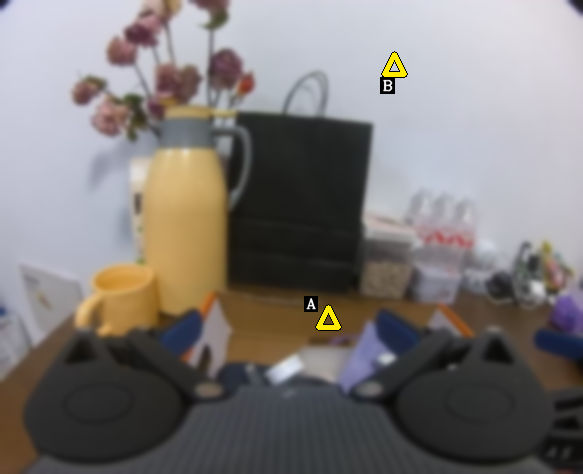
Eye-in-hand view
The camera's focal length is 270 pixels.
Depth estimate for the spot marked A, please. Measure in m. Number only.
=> 0.355
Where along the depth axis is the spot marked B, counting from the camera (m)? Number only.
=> 0.489
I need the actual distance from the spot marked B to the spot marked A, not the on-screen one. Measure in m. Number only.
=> 0.556
